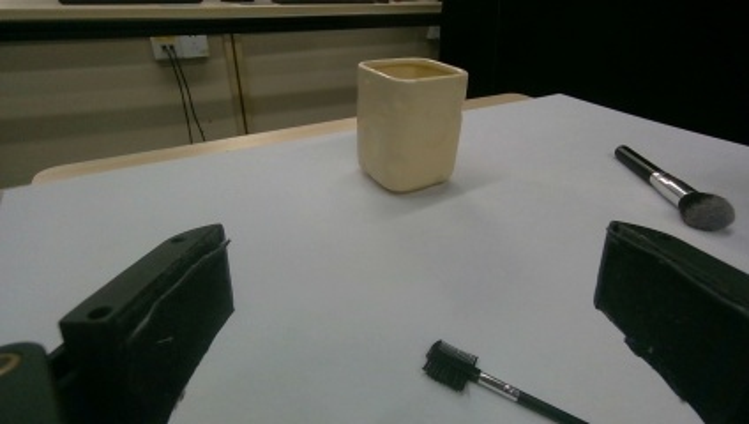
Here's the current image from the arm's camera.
Prompt: With the camera at the origin and axes x right, y down, z forward, what are the coordinates of the cup in cm?
Response: (3.0, -10.1, 30.9)

